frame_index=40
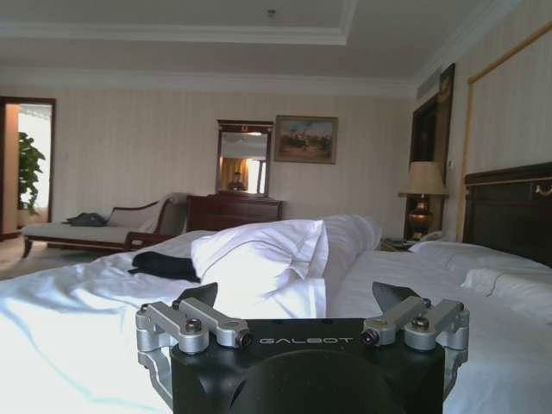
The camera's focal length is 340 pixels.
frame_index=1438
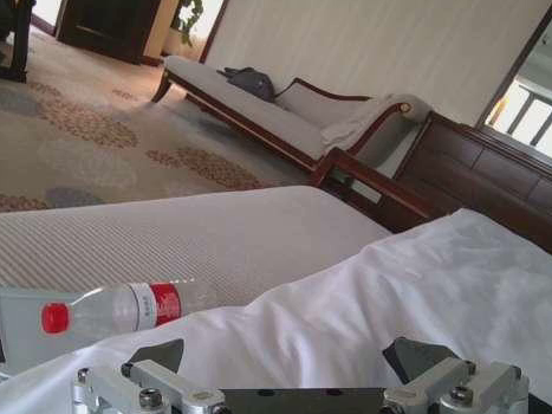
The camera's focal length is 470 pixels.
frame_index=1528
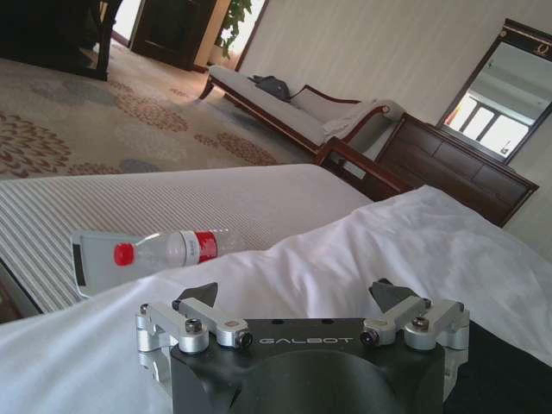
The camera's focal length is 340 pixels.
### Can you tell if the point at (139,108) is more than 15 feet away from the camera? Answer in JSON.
{"value": false}

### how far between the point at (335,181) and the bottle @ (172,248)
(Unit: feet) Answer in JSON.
{"value_ft": 3.7}

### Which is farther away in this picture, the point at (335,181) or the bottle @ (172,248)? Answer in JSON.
{"value": "point at (335,181)"}

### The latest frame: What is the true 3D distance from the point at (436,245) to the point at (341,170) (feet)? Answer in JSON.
{"value_ft": 9.4}

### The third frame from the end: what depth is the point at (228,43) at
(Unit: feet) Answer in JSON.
{"value_ft": 11.2}

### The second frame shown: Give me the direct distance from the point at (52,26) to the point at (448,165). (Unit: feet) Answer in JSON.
{"value_ft": 11.0}

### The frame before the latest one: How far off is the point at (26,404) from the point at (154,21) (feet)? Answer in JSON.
{"value_ft": 15.7}

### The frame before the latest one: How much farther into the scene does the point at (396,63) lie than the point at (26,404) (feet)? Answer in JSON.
{"value_ft": 10.6}

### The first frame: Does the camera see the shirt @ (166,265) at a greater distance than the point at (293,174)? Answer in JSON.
{"value": false}

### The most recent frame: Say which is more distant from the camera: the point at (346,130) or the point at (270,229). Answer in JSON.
{"value": "point at (346,130)"}

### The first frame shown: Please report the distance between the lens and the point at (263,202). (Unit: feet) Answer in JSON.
{"value_ft": 12.8}

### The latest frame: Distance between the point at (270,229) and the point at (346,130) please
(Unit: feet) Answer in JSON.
{"value_ft": 7.3}

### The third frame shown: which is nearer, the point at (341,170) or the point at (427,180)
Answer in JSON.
{"value": "point at (427,180)"}

